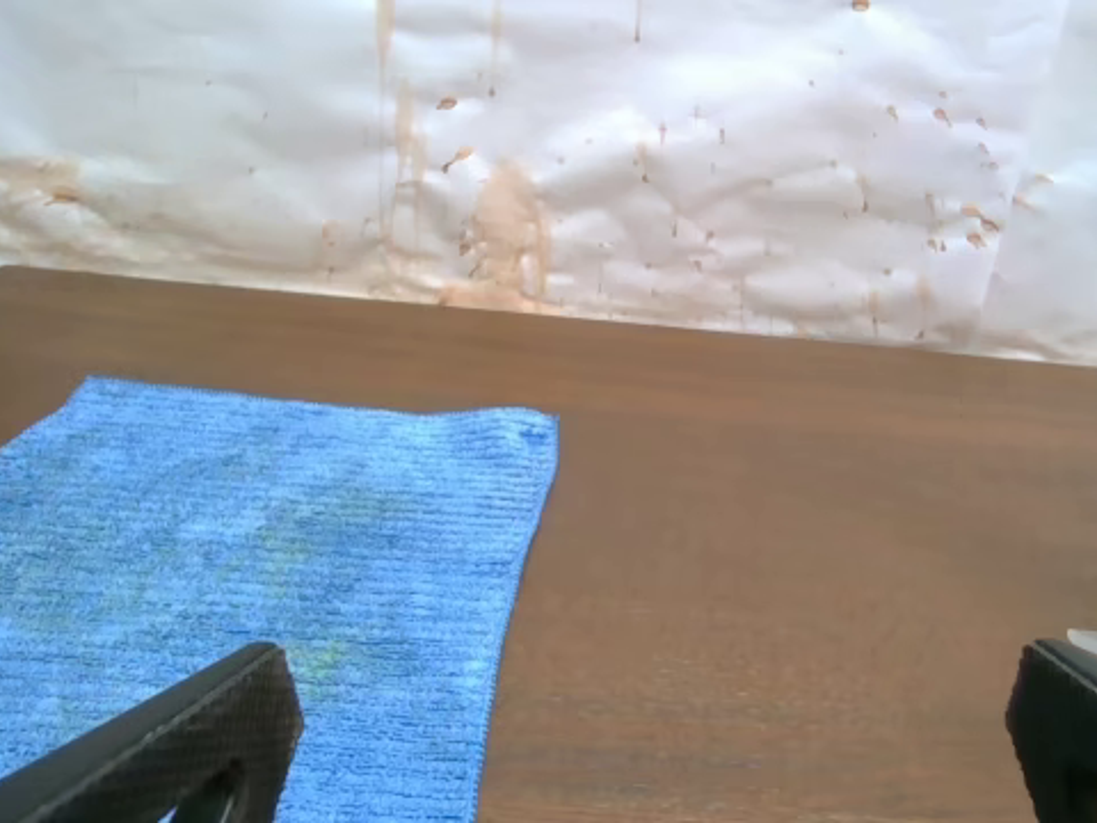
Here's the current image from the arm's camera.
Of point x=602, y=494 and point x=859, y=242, point x=602, y=494 is lower.
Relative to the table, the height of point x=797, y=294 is 3.5 cm.
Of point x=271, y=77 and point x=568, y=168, point x=568, y=168 is lower.
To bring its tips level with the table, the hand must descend 17.0 cm.
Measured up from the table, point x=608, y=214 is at 8.5 cm.
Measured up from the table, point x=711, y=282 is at 3.8 cm.
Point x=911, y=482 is 0.0 cm above the table.
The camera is 25.0 cm above the table.
